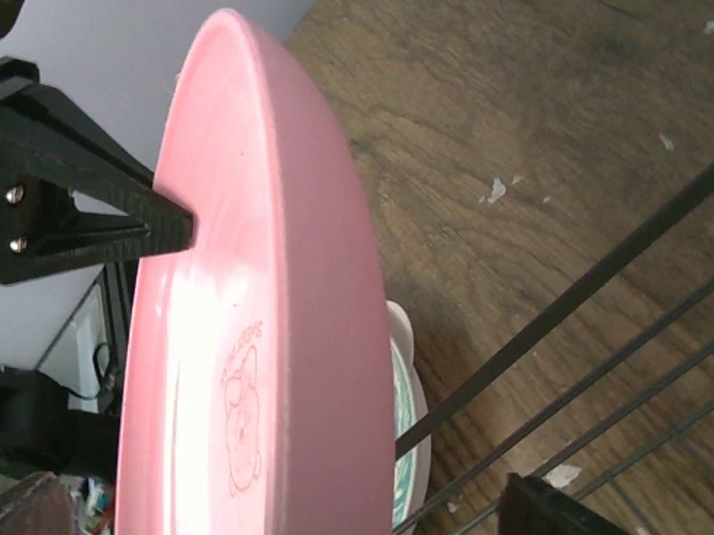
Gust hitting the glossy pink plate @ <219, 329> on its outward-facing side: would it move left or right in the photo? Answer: Right
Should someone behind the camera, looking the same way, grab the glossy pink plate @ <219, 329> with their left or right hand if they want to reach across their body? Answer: Right
